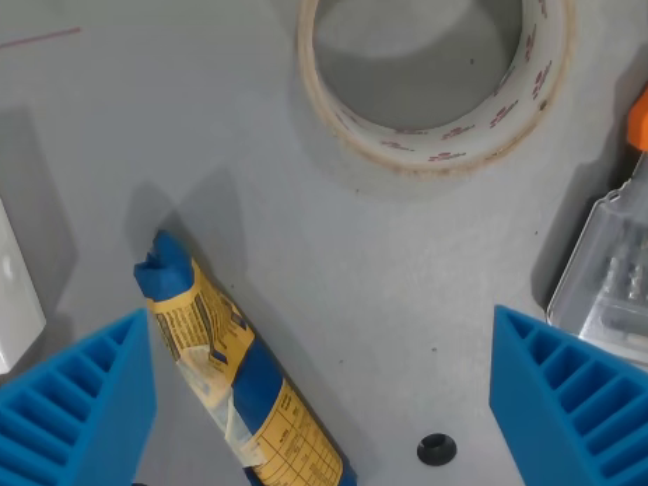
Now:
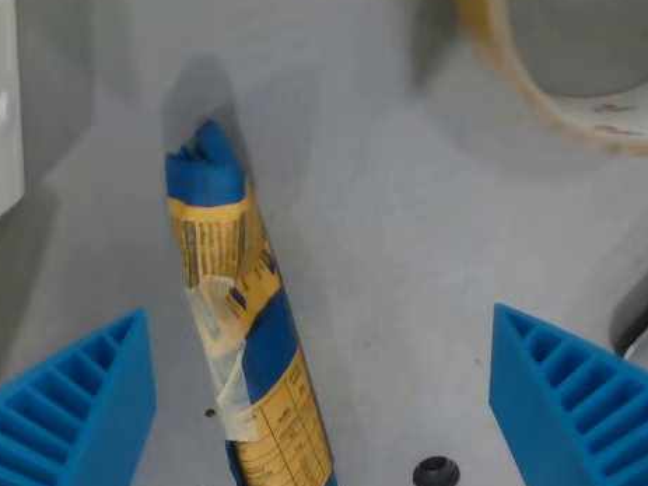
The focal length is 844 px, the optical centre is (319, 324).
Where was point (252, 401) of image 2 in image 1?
[253, 432]
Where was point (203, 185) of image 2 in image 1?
[159, 285]
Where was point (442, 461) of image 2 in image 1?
[441, 437]
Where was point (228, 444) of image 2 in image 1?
[247, 470]
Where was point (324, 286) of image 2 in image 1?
[291, 325]
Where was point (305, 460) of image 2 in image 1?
[314, 466]
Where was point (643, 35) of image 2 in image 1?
[469, 64]
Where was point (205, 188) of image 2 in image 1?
[161, 286]
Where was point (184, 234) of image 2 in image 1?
[159, 323]
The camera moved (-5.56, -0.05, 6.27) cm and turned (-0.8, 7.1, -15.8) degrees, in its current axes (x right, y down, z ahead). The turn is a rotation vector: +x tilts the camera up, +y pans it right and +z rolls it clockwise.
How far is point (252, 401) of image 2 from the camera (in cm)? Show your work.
In image 1: (253, 432)
Lens distortion: small
Corrected for the turn = (253, 432) rotated by (0.8, -7.1, 15.8) degrees = (122, 385)
Shift in x = 122 - 252 = -130 px
Pixels from centre = 122 - 319 = -197 px
Depth = (focal length * move right - pixels from centre * move ahead) / shift = (844 * (-5.56) - (-197) * 6.27) / (-130) = (-4692.64 - (-1235.19)) / (-130) = -3457.45 / (-130) = 26.6 cm
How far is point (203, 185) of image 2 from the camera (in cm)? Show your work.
In image 1: (159, 285)
Lens distortion: small
Corrected for the turn = (159, 285) rotated by (0.8, -7.1, 15.8) degrees = (68, 214)
Shift in x = 68 - 203 = -135 px
Pixels from centre = 68 - 319 = -251 px
Depth = (focal length * move right - pixels from centre * move ahead) / shift = (844 * (-5.56) - (-251) * 6.27) / (-135) = (-4692.64 - (-1573.77)) / (-135) = -3118.87 / (-135) = 23.1 cm
